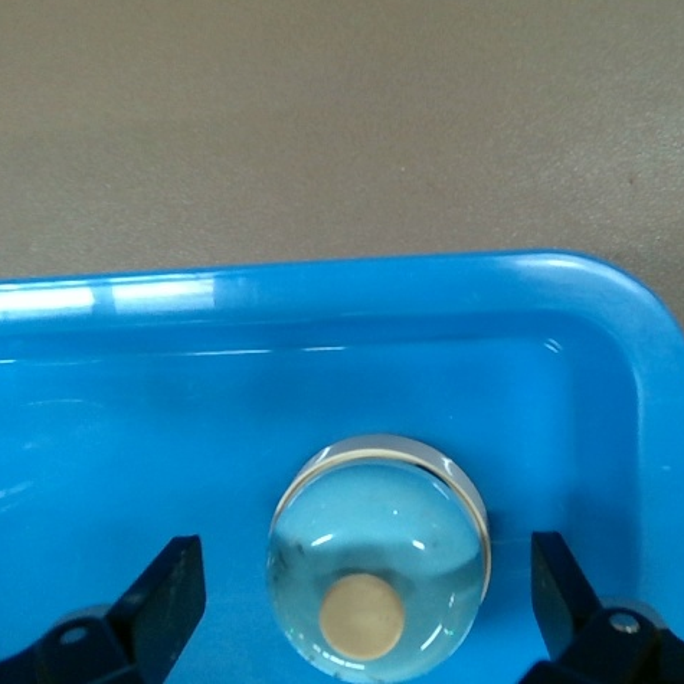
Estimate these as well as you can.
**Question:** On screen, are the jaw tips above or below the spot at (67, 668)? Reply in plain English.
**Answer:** The jaw tips appear above the spot at (67, 668) in the 2D image.

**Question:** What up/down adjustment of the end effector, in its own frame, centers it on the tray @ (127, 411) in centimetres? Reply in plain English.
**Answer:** In the gripper frame, the vertical correction needed to align with the tray is 3.6cm up.

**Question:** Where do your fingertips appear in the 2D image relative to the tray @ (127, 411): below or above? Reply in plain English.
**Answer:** The fingertips appear below the tray @ (127, 411) in the 2D image.

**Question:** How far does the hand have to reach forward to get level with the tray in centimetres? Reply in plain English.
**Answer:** The remaining forward travel before the fingers are even with the tray is 1.6cm.

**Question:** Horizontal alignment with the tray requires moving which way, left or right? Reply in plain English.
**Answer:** Measured against the claw, the tray lies left.

